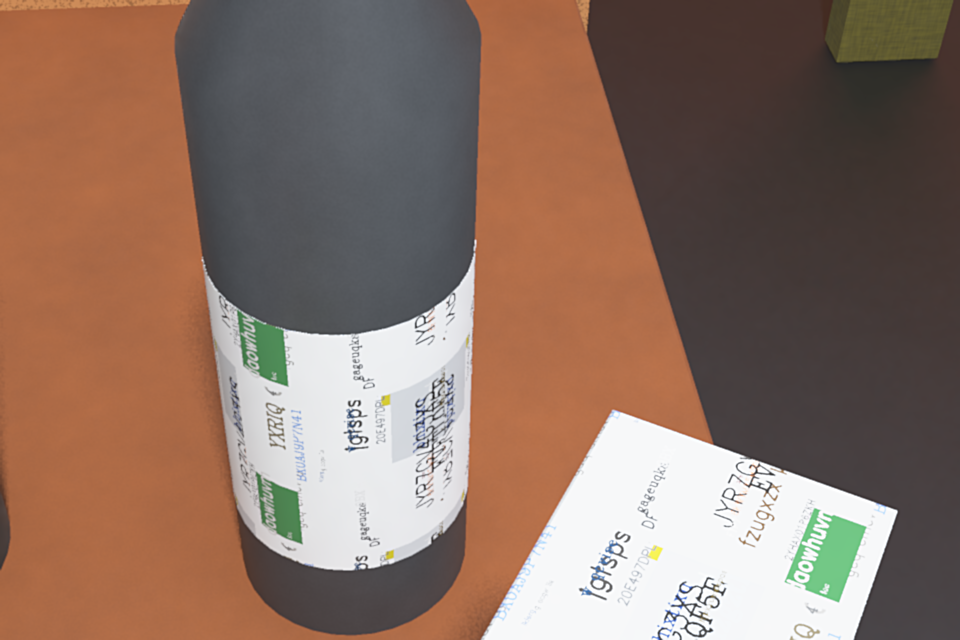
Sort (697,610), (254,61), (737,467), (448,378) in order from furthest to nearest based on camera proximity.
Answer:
(448,378) → (254,61) → (737,467) → (697,610)

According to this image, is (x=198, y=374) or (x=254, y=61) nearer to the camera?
(x=254, y=61)

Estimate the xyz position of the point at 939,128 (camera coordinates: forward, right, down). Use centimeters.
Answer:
(188.1, 59.0, -24.6)

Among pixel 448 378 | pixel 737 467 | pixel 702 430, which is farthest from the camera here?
pixel 702 430

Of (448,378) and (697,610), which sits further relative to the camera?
(448,378)

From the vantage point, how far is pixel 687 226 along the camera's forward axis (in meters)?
1.721

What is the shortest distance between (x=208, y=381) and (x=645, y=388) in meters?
0.192

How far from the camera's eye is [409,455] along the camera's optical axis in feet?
1.605

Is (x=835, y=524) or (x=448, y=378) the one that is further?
(x=448, y=378)

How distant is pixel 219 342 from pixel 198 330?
19.6cm

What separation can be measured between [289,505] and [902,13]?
163.8 cm

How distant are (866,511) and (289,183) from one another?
182mm

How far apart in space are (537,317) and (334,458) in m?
0.217

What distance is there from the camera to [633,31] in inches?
80.00

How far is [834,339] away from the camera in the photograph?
1.586 m

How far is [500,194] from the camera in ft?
2.446

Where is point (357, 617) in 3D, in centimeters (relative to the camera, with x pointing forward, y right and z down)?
(54.0, -4.5, 11.0)

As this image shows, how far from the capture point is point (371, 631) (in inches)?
21.56

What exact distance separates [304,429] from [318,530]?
0.167ft

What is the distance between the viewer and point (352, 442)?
1.559 feet

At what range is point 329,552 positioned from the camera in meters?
0.514

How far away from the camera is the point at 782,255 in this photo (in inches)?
66.42

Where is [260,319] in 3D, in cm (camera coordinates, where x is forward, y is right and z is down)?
(44.5, -6.7, 0.0)
